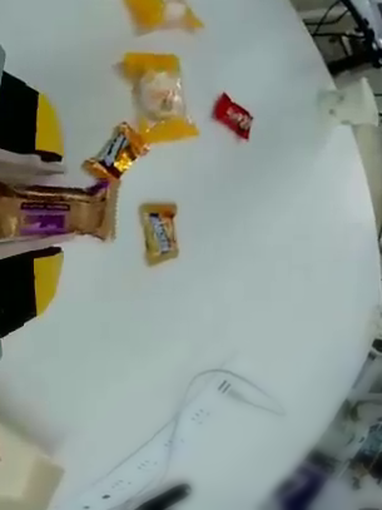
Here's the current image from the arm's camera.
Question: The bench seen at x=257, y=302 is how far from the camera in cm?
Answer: approximately 27 cm

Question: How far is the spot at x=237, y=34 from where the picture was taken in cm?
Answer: approximately 21 cm

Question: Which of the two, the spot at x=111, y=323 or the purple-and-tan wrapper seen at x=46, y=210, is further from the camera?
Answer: the spot at x=111, y=323

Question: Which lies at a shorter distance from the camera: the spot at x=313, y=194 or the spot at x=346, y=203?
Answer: the spot at x=313, y=194

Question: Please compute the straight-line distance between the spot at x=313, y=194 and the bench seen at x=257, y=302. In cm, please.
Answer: approximately 16 cm

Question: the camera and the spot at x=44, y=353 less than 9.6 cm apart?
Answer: no

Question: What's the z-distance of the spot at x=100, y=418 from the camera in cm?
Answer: approximately 18 cm

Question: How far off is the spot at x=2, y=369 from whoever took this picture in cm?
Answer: approximately 14 cm

